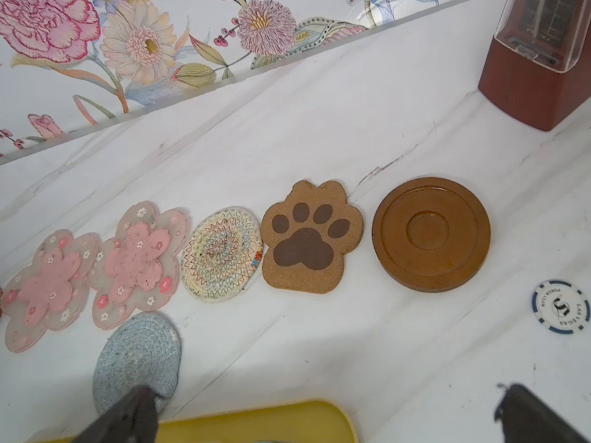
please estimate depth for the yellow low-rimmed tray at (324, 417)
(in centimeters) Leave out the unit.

30.1

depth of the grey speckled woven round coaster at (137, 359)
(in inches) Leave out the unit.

15.5

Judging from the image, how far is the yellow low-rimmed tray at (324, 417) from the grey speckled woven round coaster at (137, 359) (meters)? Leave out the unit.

0.213

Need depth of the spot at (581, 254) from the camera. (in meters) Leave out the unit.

0.277

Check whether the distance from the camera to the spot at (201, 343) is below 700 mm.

Yes

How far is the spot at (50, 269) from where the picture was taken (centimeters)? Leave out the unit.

51.3

